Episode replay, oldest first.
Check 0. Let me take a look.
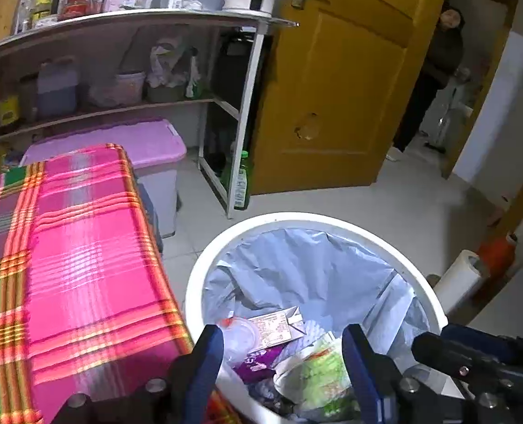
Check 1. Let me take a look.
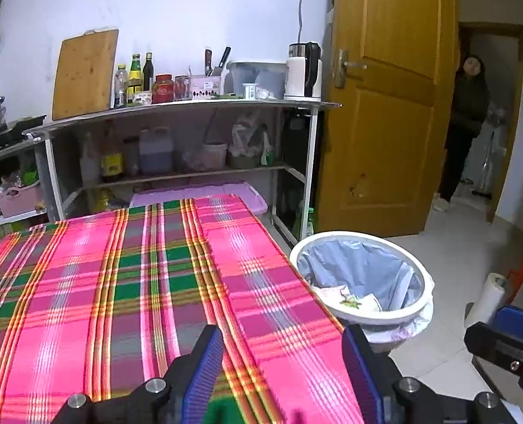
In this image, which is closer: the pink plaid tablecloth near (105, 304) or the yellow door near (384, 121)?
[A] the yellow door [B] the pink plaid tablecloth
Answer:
[B]
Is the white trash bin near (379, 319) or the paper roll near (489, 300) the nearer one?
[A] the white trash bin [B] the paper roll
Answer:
[A]
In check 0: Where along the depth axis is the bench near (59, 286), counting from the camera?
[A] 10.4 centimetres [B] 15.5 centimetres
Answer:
[B]
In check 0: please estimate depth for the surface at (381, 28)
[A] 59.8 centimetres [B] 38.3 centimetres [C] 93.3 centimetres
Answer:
[C]
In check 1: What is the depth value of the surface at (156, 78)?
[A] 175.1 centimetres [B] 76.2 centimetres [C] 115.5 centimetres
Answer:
[C]
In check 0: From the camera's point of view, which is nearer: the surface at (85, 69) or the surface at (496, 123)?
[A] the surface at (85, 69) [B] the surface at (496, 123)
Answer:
[A]
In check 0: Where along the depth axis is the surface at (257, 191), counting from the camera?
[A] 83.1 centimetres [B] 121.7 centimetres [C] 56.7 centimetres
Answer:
[B]
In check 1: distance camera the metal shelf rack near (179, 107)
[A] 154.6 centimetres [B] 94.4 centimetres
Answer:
[B]
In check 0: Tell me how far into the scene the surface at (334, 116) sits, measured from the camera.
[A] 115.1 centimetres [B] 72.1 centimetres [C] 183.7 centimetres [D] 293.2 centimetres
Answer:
[A]
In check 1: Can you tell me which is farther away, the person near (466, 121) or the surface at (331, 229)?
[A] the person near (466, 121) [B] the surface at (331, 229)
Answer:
[A]
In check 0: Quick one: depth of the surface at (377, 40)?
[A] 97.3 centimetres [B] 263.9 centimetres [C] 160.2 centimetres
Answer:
[A]
